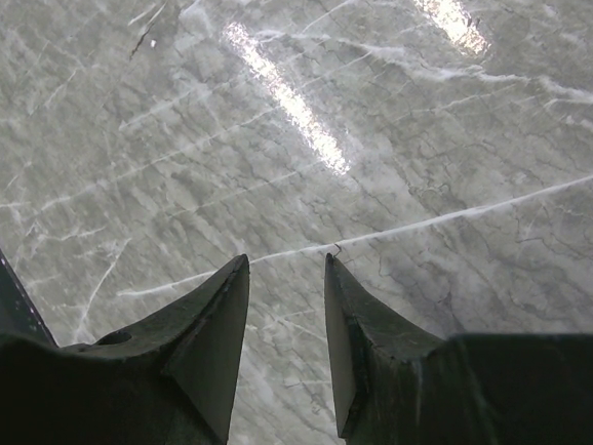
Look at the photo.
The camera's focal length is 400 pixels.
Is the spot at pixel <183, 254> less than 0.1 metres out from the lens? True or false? False
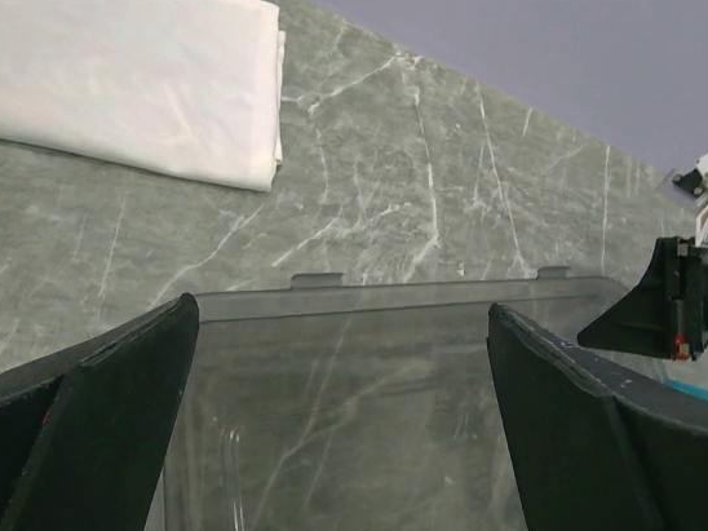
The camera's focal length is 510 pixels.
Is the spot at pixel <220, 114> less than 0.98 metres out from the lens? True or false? True
